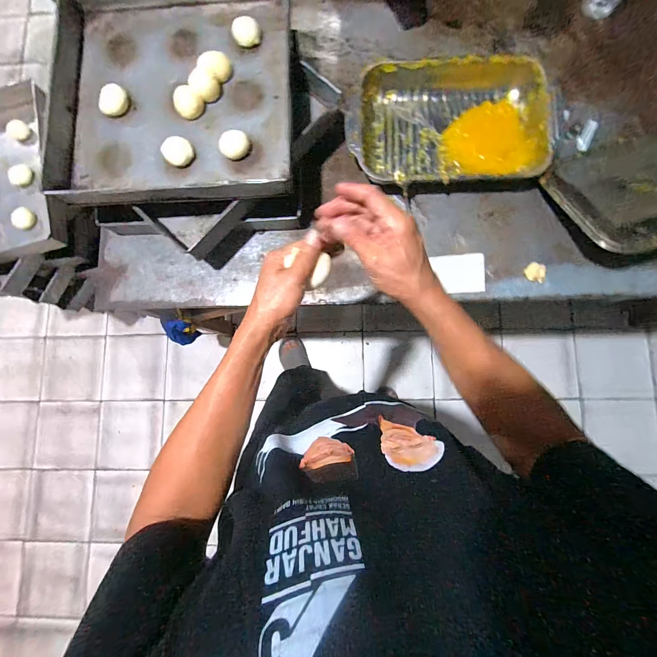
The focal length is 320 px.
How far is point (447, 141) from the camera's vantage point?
722mm

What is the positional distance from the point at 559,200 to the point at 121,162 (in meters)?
0.894

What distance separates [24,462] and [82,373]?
470 mm

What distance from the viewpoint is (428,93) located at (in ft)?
2.453

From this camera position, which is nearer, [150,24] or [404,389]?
[150,24]

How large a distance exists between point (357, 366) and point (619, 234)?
94.7cm

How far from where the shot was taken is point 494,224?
2.303 feet

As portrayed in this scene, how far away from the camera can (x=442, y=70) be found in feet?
2.357

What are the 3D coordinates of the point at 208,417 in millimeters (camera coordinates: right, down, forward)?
(-131, 97, 348)

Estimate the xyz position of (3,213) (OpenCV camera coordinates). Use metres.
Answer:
(-0.865, -0.306, 0.851)

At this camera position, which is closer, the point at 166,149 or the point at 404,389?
the point at 166,149

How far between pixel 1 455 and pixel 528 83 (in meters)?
2.369

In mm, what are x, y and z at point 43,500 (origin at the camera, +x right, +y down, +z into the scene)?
(-1320, 798, 1477)

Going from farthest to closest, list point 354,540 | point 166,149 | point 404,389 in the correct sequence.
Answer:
point 404,389, point 166,149, point 354,540

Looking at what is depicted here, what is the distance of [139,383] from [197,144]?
4.304 ft

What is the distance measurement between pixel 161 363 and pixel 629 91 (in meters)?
1.748

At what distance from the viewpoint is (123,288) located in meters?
0.720

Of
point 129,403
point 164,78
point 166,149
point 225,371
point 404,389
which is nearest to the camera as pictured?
point 225,371

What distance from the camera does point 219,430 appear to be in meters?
0.347

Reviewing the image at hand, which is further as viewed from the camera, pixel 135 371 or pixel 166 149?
pixel 135 371

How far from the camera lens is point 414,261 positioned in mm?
328

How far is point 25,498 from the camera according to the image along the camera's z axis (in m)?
1.465

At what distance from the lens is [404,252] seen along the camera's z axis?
12.84 inches
